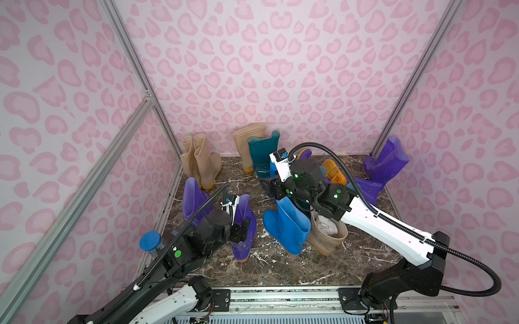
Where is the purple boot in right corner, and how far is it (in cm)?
(379, 168), 100.3 cm
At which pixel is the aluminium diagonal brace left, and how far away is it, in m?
(115, 146), 0.723 m
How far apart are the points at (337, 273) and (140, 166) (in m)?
0.959
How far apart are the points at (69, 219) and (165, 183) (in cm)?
58.9
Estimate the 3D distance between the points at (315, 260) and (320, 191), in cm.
46.6
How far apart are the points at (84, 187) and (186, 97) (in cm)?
57.9
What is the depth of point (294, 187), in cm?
56.6
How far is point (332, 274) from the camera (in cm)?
81.0
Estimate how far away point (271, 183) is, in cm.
60.0
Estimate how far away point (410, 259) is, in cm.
48.1
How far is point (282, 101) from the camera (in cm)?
100.9
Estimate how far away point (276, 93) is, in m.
0.982
